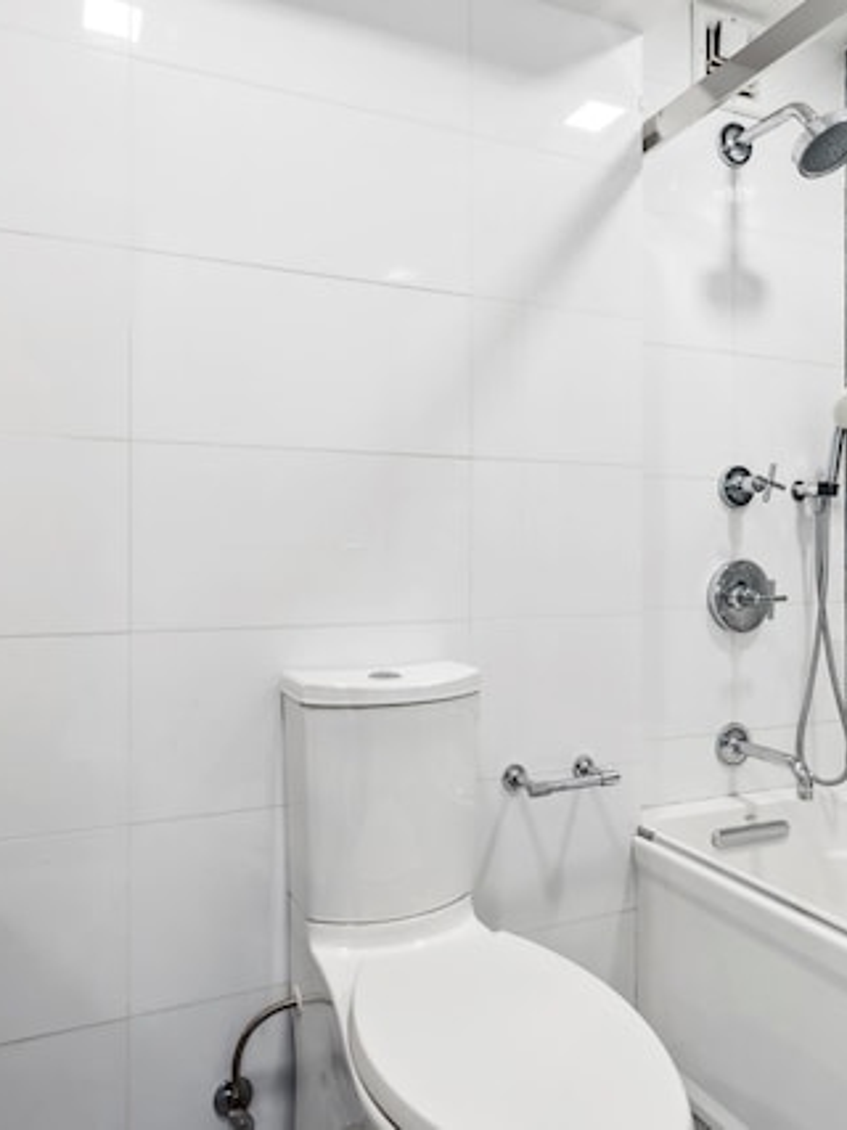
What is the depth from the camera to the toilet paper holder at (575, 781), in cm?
150.3
